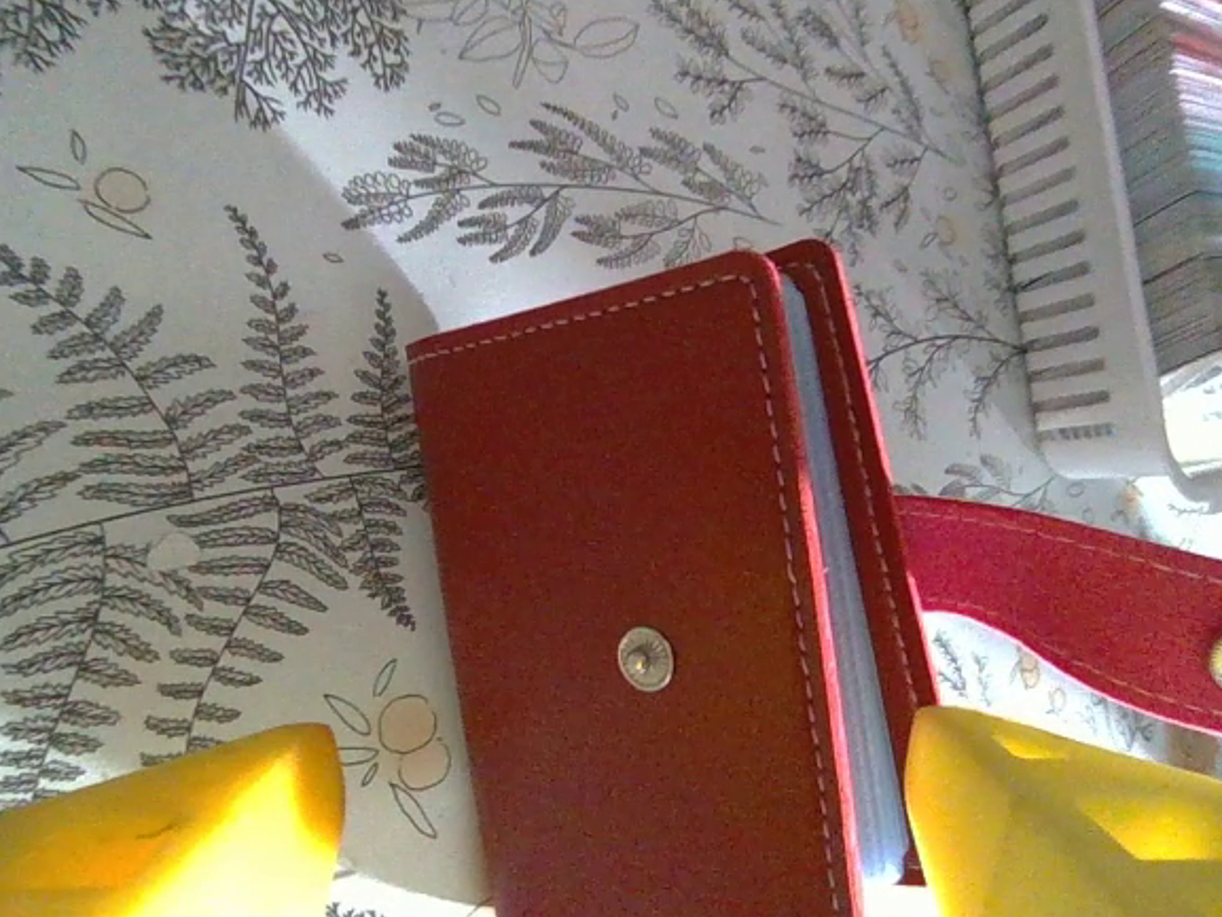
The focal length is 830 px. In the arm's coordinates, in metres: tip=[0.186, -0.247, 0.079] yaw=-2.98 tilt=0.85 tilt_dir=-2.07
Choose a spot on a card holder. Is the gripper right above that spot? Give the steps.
Card holder: pixel (623, 646)
Going straight down, the gripper lands at: (415, 706)
Offset right in the image ≈ 0.015 m
Offset up in the image ≈ 0.012 m
Image right, in the arm's axes = (cos(yaw), sin(yaw)) = (cos(-2.98), sin(-2.98)) = (-0.987, -0.161)
Image up, in the arm's axes = (-sin(yaw), cos(yaw)) = (0.161, -0.987)
Move = offset right * image right + offset up * image up = 0.015 * (-0.987, -0.161) + 0.012 * (0.161, -0.987) = (-0.013, -0.014) m
Goal = tip + move = (0.186, -0.247) + (-0.013, -0.014) = (0.173, -0.261) m
Distance to move = sqrt((-0.013)^2 + (-0.014)^2) = 0.019 m
Lined up (within 0.02 m)? 0.019 < 0.02, so yes
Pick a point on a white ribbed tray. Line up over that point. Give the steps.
White ribbed tray: pixel (1047, 223)
Going straight down, the gripper lands at: (415, 706)
Offset right in the image ≈ 0.192 m
Offset up in the image ≈ 0.132 m
Image right, in the arm's axes = (cos(yaw), sin(yaw)) = (cos(-2.98), sin(-2.98)) = (-0.987, -0.161)
Image up, in the arm's axes = (-sin(yaw), cos(yaw)) = (0.161, -0.987)
Move = offset right * image right + offset up * image up = 0.192 * (-0.987, -0.161) + 0.132 * (0.161, -0.987) = (-0.168, -0.161) m
Goal = tip + move = (0.186, -0.247) + (-0.168, -0.161) = (0.018, -0.408) m
Distance to move = sqrt((-0.168)^2 + (-0.161)^2) = 0.233 m
Lined up to begin with (within 0.02 m)? 0.233 >= 0.02, so no
